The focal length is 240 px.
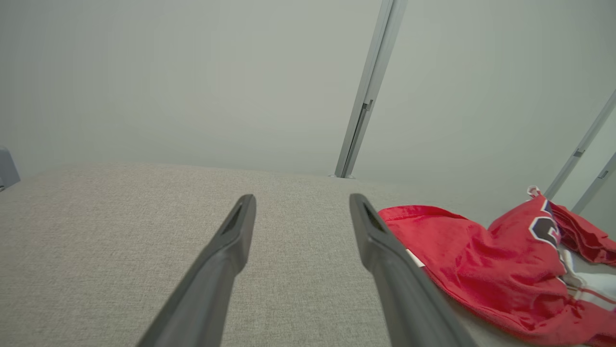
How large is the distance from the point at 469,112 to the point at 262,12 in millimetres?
724

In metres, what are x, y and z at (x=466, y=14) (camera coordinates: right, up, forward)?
(0.446, 0.481, 0.644)

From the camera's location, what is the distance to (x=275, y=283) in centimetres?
22.5

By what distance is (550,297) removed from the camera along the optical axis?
21.6 cm

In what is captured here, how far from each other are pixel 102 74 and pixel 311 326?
727 mm

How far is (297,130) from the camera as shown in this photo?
0.714 meters

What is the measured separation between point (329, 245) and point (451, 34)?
0.743m

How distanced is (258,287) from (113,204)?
0.221m

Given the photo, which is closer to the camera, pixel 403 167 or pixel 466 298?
pixel 466 298

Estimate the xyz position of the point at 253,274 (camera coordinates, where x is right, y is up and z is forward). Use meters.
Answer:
(-0.053, -0.088, 0.230)

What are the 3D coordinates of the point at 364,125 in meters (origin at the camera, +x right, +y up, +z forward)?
(0.179, 0.188, 0.758)

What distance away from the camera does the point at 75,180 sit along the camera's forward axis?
324 mm

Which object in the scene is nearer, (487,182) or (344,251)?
(344,251)

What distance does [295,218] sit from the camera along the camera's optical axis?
12.71 inches

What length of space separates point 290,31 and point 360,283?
1.982ft

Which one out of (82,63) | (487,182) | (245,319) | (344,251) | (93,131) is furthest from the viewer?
(487,182)

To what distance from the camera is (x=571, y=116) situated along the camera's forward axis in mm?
869

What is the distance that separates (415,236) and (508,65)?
2.714 feet

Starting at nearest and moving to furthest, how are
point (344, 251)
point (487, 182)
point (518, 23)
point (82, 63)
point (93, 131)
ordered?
point (344, 251)
point (82, 63)
point (93, 131)
point (518, 23)
point (487, 182)

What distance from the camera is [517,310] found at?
217mm

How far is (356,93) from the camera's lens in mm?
697

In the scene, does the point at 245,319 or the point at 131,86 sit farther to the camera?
the point at 131,86

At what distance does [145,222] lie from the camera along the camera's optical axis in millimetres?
268
